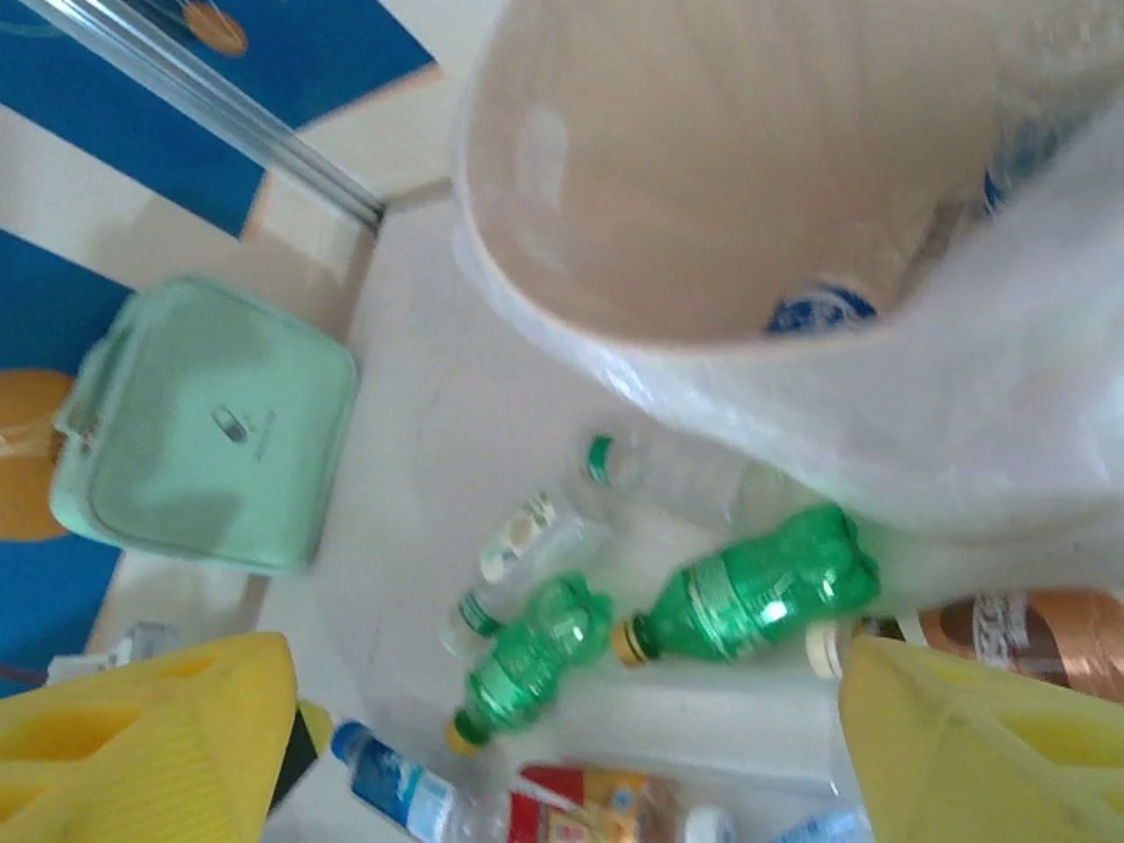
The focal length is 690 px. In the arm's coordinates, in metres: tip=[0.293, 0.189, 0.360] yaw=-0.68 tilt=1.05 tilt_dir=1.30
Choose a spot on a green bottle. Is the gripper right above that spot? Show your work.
Green bottle: at (747, 596)
Spot straight below the gripper: (952, 733)
Offset right in the picture ~ -0.079 m
Offset up in the picture ~ 0.070 m
Picture right, in the arm's axes = (cos(yaw), sin(yaw)) = (cos(-0.68), sin(-0.68)) = (0.778, -0.629)
Picture up, in the arm's axes = (-sin(yaw), cos(yaw)) = (0.629, 0.778)
Move = offset right * picture right + offset up * picture up = -0.079 * (0.778, -0.629) + 0.070 * (0.629, 0.778) = (-0.017, 0.104) m
New position = tip + move = (0.293, 0.189) + (-0.017, 0.104) = (0.276, 0.293) m
Length of the move = sqrt((-0.017)**2 + 0.104**2) = 0.105 m
Lined up (within 0.02 m)? 0.105 >= 0.02, so no
